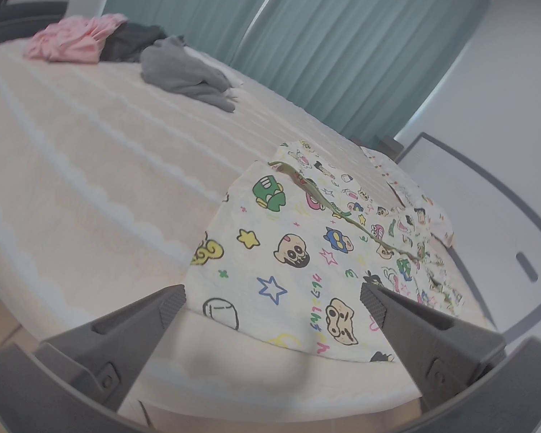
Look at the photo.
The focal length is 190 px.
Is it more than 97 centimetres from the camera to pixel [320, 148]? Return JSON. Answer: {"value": false}
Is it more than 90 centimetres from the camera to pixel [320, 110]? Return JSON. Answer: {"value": true}
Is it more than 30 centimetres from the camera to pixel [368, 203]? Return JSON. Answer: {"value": true}
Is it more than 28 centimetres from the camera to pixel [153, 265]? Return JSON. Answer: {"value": false}
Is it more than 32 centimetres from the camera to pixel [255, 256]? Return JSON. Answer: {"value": false}
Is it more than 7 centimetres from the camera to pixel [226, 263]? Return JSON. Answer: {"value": true}
